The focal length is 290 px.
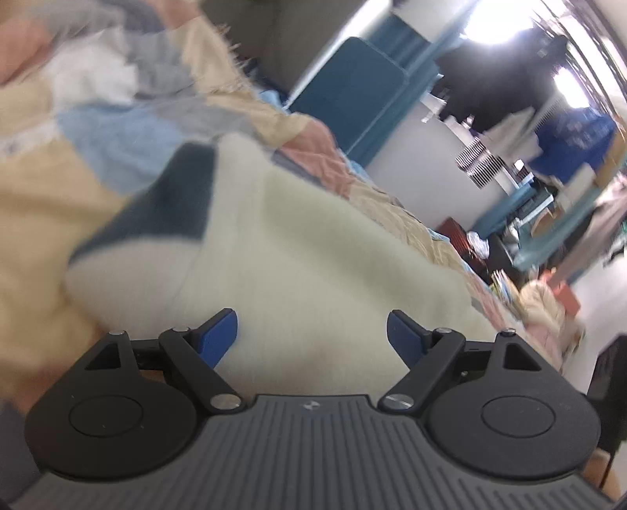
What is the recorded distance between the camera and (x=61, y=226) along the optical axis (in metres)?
0.162

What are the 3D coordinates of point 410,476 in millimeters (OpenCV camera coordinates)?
(17, 40, 37)

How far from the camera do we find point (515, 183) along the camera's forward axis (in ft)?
6.001

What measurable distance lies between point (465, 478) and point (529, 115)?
1.795m

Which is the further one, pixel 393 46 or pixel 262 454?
pixel 393 46

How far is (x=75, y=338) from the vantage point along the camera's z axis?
0.398ft

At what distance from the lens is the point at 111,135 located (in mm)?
265

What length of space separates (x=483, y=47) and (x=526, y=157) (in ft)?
2.136

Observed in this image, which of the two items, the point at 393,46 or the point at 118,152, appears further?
the point at 393,46

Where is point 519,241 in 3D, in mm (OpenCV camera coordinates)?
(1209, -33, 1419)

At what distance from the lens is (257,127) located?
1.632 feet

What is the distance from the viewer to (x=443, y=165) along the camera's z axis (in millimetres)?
2008

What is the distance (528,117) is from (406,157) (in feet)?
3.285

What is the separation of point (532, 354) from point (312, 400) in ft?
0.232

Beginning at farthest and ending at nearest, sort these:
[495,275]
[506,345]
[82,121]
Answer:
[495,275] → [82,121] → [506,345]

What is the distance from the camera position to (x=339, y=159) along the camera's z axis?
2.078ft

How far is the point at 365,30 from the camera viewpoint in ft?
4.564

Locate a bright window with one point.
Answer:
[571,88]
